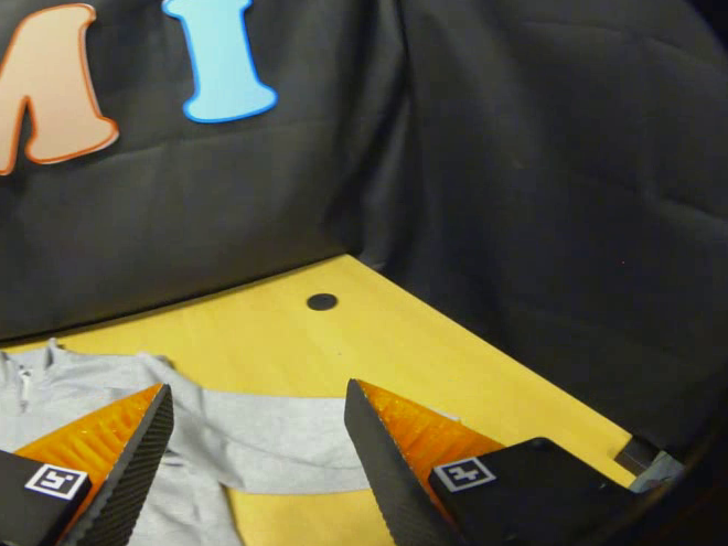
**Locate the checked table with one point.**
Not in frame

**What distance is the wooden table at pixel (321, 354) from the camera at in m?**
Roughly 0.481m

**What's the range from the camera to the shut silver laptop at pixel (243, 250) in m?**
No shut silver laptop in this image

